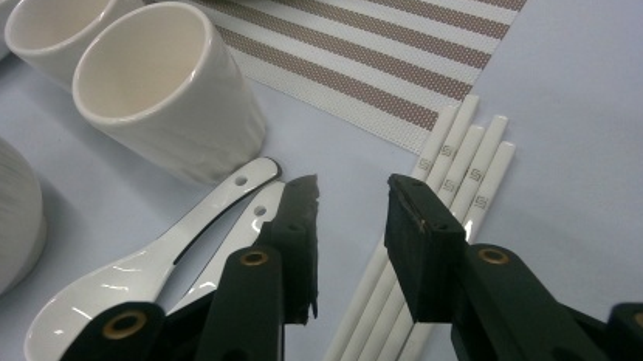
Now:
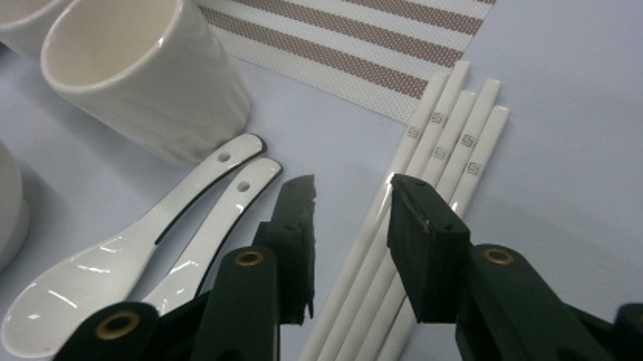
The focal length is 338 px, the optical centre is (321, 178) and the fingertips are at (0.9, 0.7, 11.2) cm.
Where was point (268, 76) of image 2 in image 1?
[283, 100]
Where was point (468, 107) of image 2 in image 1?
[477, 141]
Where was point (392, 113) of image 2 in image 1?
[403, 143]
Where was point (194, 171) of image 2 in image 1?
[212, 193]
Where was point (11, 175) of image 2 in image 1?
[31, 188]
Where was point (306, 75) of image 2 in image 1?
[319, 100]
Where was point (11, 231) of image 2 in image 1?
[33, 246]
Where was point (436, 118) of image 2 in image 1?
[445, 151]
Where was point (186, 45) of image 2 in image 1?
[214, 79]
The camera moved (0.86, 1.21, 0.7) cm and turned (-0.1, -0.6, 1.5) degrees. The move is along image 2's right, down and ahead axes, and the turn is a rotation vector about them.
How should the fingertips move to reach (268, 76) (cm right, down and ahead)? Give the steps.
Same point in image 1: (283, 100)
Lens distortion: small
Without the rotation = (283, 100) rotated by (0.1, 0.6, -1.5) degrees = (285, 100)
Parallax in y = 100 - 76 = 24 px
Pixels from centre = 100 - 178 = -78 px
Depth = (focal length * move down - pixels from centre * move ahead) / parallax = (338 * 1.21 - (-78) * 0.7) / 24 = (408.98 - (-54.6)) / 24 = 463.58 / 24 = 19.3 cm
Right of the camera = (x - centre x) * depth / focal length = (268 - 321) * 19.3 / 338 = -3.0 cm
Down from the camera = (y - centre y) * depth / focal length = (76 - 178) * 19.3 / 338 = -5.8 cm
From the fingertips = (right, down, depth) - fingertips = (-3.0, -5.8, 19.3) - (0.9, 0.7, 11.2) = (-3.9, -6.5, 8.1) cm
Between the fingers? no
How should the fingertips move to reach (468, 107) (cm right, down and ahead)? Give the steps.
Same point in image 1: (477, 141)
Lens distortion: small
Without the rotation = (477, 141) rotated by (0.1, 0.6, -1.5) degrees = (480, 136)
Parallax in y = 136 - 107 = 29 px
Pixels from centre = 136 - 178 = -42 px
Depth = (focal length * move down - pixels from centre * move ahead) / parallax = (338 * 1.21 - (-42) * 0.7) / 29 = (408.98 - (-29.4)) / 29 = 438.38 / 29 = 15.1 cm
Right of the camera = (x - centre x) * depth / focal length = (468 - 321) * 15.1 / 338 = 6.6 cm
Down from the camera = (y - centre y) * depth / focal length = (107 - 178) * 15.1 / 338 = -3.2 cm
From the fingertips = (right, down, depth) - fingertips = (6.6, -3.2, 15.1) - (0.9, 0.7, 11.2) = (5.7, -3.9, 3.9) cm
Between the fingers? no
